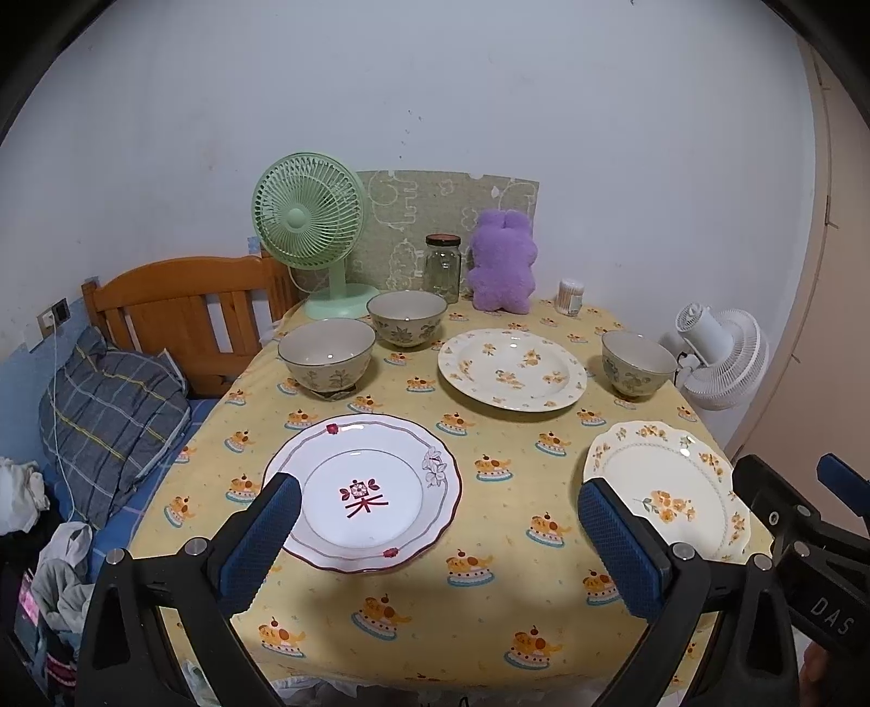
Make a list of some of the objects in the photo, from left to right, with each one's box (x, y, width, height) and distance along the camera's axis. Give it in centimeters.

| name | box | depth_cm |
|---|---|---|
| wooden bed headboard | [82, 252, 217, 145] | 72.3 |
| green fan | [252, 152, 126, 167] | 45.0 |
| cream floral plate | [263, 413, 199, 160] | 29.5 |
| floral ceramic bowl | [278, 318, 97, 76] | 44.4 |
| floral ceramic bowl | [367, 290, 80, 57] | 55.3 |
| glass jar | [424, 234, 38, 69] | 63.6 |
| cream floral plate | [438, 328, 149, 84] | 47.9 |
| purple plush toy | [468, 209, 70, 105] | 61.6 |
| toothpick container | [554, 278, 30, 39] | 67.0 |
| cream floral plate | [583, 421, 167, 140] | 30.3 |
| floral ceramic bowl | [601, 330, 76, 68] | 37.6 |

